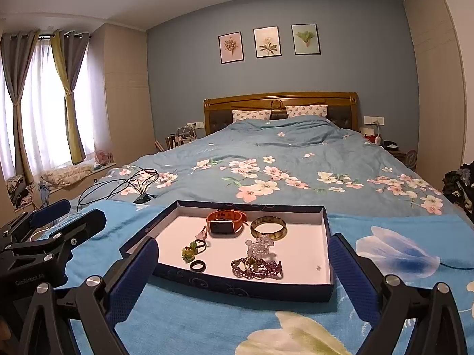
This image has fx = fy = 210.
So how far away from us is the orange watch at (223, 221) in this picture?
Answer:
In this image, the depth of the orange watch at (223, 221) is roughly 34.7 cm.
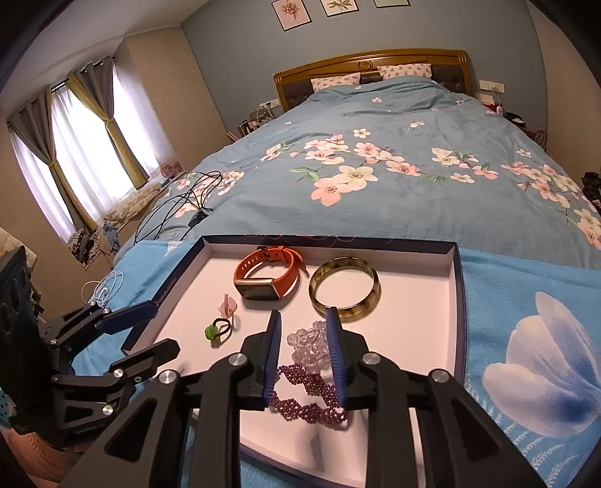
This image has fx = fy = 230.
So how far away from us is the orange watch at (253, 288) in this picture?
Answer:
In this image, the depth of the orange watch at (253, 288) is roughly 20.9 cm.
